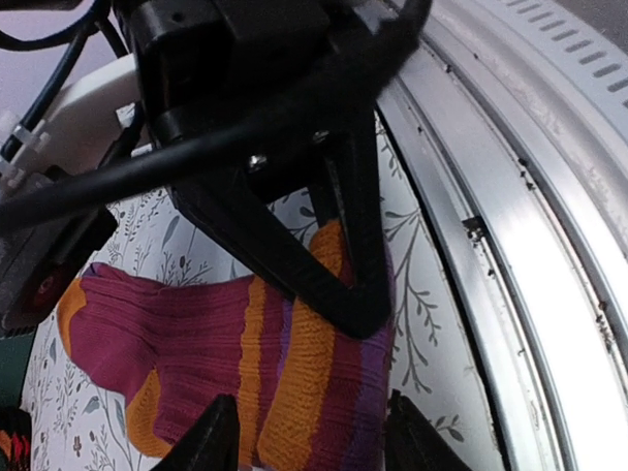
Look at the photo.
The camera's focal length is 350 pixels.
When you look at this photo, can you tell me which of the two, the spot at pixel (535, 87) or the spot at pixel (301, 273), is positioned farther away from the camera that took it?
spot at pixel (535, 87)
When you look at this photo, can you tell me which of the two, the spot at pixel (138, 283) or the spot at pixel (499, 424), is positioned farther away from the camera that took it?
spot at pixel (138, 283)
When you look at this photo, can you tell me which of the two, the spot at pixel (481, 269) or the spot at pixel (353, 29), is positioned farther away from the camera that took it?
spot at pixel (481, 269)
What's the depth to the spot at pixel (435, 257) (inches)? Just the number.
4.9
